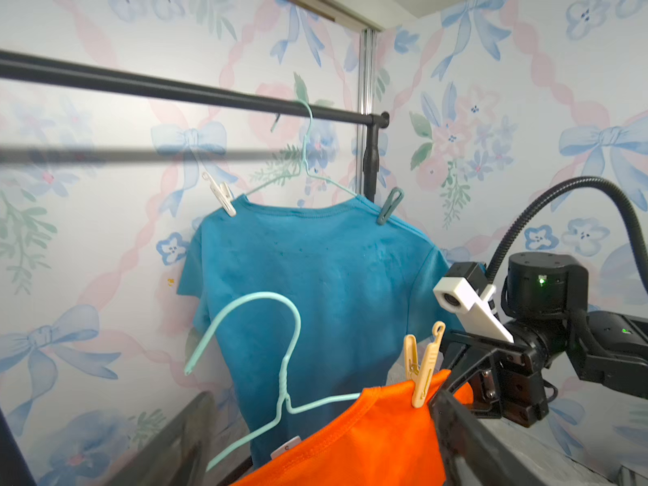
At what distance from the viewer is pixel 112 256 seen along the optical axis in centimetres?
47.6

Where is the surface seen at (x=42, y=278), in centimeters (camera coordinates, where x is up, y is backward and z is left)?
(-5.0, -41.6, 43.0)

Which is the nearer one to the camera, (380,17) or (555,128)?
(555,128)

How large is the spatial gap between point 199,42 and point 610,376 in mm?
760

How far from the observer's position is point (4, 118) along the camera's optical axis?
1.199 ft

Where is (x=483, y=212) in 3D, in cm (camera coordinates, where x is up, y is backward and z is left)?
(7.1, -69.3, -40.8)

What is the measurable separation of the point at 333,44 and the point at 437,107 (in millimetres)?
333

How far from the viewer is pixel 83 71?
0.234m

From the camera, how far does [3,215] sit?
378mm

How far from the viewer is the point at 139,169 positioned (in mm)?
485

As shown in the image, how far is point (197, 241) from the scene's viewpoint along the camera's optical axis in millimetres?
493

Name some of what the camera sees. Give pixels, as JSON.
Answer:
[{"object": "mint hanger", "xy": [282, 378]}, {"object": "small white neck tag", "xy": [286, 446]}]

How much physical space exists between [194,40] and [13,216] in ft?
1.311

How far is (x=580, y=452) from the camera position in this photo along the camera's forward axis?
0.644 meters

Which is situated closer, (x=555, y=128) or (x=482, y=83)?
(x=555, y=128)

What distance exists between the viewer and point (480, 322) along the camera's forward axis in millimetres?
285

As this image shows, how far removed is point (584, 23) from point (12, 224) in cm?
100.4

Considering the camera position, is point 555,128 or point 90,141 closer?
point 90,141
